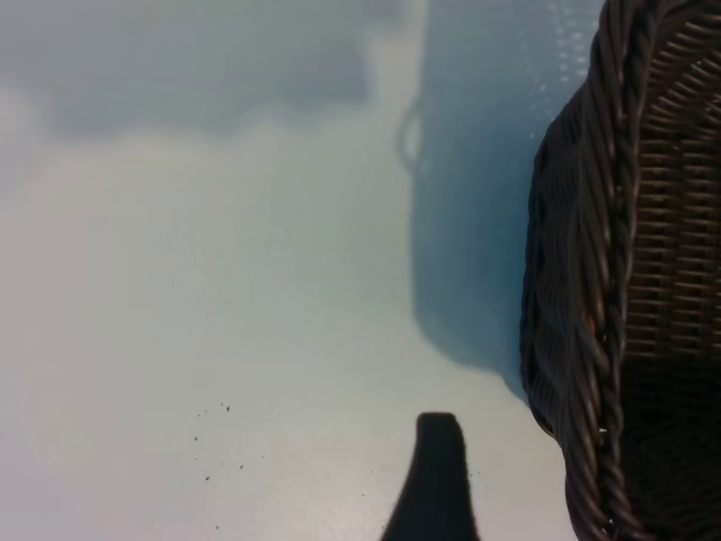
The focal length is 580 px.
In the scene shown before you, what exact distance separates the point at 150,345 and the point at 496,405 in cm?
13.8

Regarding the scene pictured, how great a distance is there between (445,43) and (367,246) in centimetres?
8.3

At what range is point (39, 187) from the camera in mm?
204

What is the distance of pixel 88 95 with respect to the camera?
0.205 meters

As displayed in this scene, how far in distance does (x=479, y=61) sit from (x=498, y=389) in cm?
13.1

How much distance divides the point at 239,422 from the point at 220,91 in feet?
0.403

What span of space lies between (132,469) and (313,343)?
0.263 ft

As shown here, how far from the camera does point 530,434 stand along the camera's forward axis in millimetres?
243

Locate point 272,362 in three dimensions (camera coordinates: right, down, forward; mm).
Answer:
(-36, 41, 222)

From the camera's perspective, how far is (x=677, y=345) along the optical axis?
0.775ft

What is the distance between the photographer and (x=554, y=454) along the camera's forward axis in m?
0.246

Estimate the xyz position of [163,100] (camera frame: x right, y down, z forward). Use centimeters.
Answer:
(-7.3, -5.5, 20.9)

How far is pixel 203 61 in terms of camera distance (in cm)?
21.0

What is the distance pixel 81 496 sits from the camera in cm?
21.4

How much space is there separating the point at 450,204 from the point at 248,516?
0.143 meters

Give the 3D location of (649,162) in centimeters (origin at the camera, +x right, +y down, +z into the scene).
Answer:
(10.9, -3.6, 22.7)

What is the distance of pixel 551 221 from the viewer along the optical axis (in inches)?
8.08

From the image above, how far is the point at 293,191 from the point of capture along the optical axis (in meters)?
0.219
